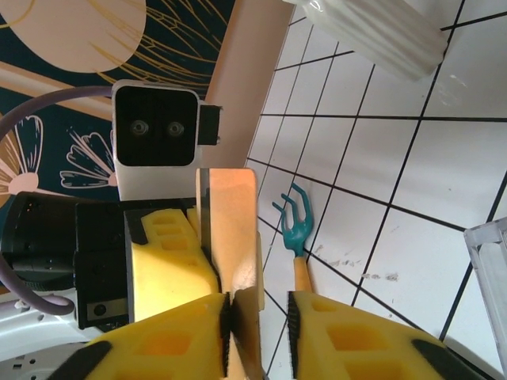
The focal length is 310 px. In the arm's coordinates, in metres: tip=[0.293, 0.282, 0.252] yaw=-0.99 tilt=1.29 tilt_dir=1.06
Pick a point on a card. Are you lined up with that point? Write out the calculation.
Card: at (234, 229)
Going straight down, the gripper lands: right of the image
Offset right in the image ≈ 0.010 m (measured in the arm's xy plane; from this camera angle, the point appears left of the landing spot)
Offset up in the image ≈ 0.019 m
Image right, in the arm's axes = (cos(yaw), sin(yaw)) = (cos(-0.99), sin(-0.99)) = (0.549, -0.836)
Image up, in the arm's axes = (-sin(yaw), cos(yaw)) = (0.836, 0.549)
Move = offset right × image right + offset up × image up = 0.010 × (0.549, -0.836) + 0.019 × (0.836, 0.549) = (0.021, 0.002) m
Goal = tip + move = (0.293, 0.282) + (0.021, 0.002) = (0.314, 0.284) m
Length of the move = √(0.021² + 0.002²) = 0.021 m
Lined up (within 0.02 m)? 0.021 ≥ 0.02, so no
